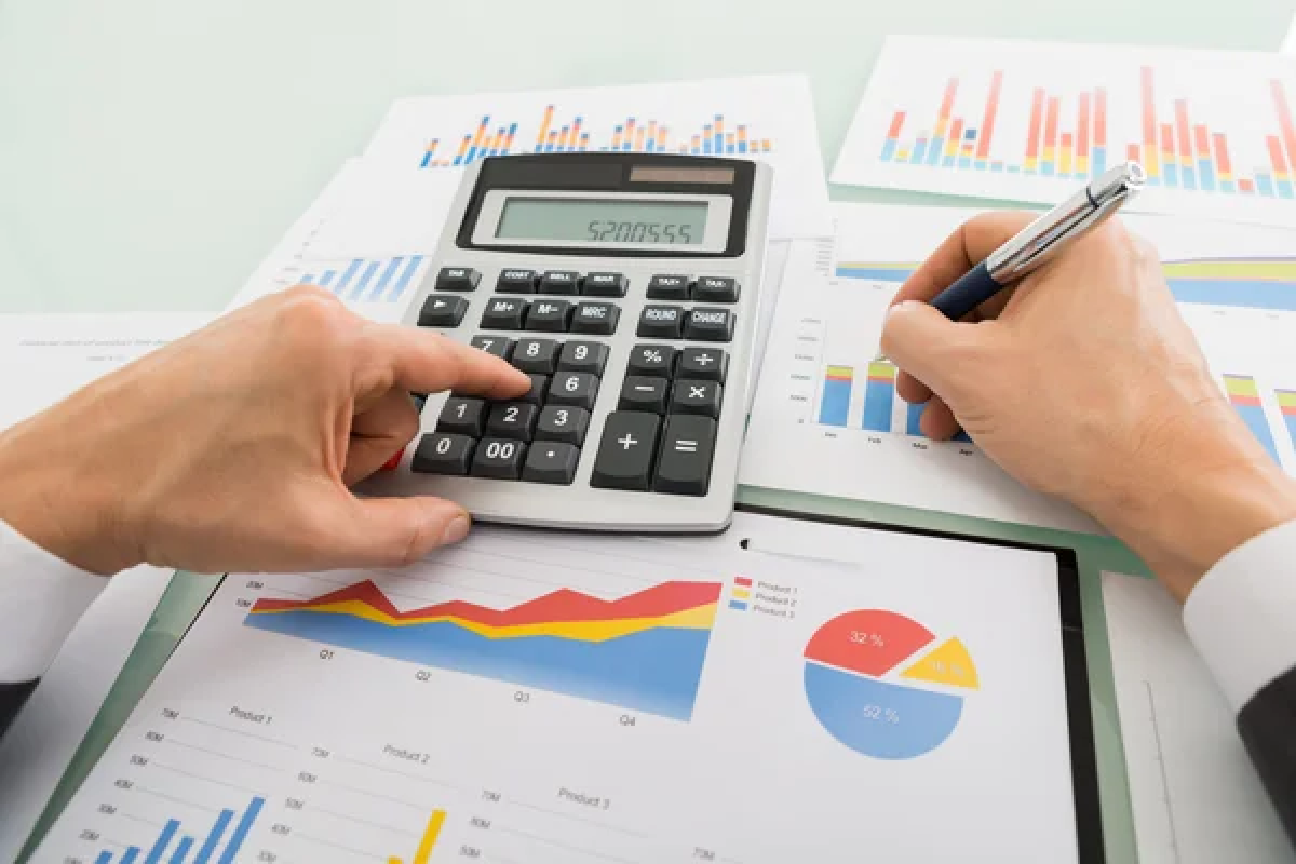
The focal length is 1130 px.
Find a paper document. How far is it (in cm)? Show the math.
Position in the image: (625, 128)
Opposite edges: (383, 124), (815, 141)
Size in the image = √((815 - 383)² + (141 - 124)²) = 432 px
Actual size ≈ 26.6 cm
Depth = focal length × actual size / size in the image = 1130 × 26.6 / 432 = 69.6 cm
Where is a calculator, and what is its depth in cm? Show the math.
Position in the image: (597, 340)
Opposite edges: (532, 521), (662, 154)
Size in the image = √((662 - 532)² + (521 - 154)²) = 389 px
Actual size ≈ 16.3 cm
Depth = focal length × actual size / size in the image = 1130 × 16.3 / 389 = 47.3 cm
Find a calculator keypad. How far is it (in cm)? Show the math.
Position in the image: (573, 379)
Opposite edges: (443, 405), (724, 374)
Size in the image = √((724 - 443)² + (405 - 374)²) = 283 px
Actual size ≈ 11.2 cm
Depth = focal length × actual size / size in the image = 1130 × 11.2 / 283 = 44.7 cm
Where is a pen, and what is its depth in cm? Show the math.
Position in the image: (1042, 240)
Opposite edges: (880, 355), (1141, 169)
Size in the image = √((1141 - 880)² + (355 - 169)²) = 320 px
Actual size ≈ 12.0 cm
Depth = focal length × actual size / size in the image = 1130 × 12.0 / 320 = 42.4 cm
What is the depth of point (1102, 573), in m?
0.41
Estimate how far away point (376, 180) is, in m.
0.68
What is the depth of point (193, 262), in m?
0.63
